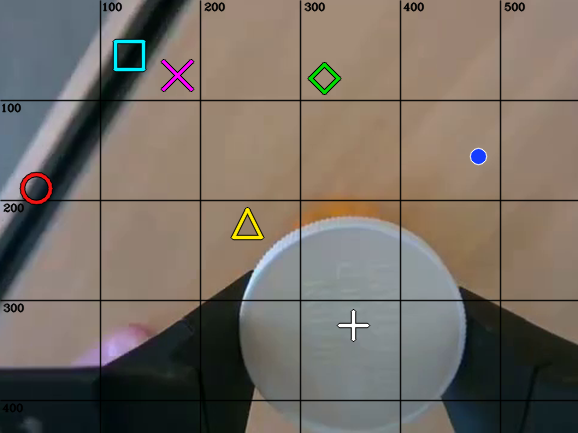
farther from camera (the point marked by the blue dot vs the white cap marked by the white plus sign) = the point marked by the blue dot
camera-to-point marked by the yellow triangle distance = 14.6 centimeters
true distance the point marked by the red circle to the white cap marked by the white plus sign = 17.6 centimeters
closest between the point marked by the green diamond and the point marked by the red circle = the point marked by the green diamond
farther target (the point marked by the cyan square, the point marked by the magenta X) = the point marked by the cyan square
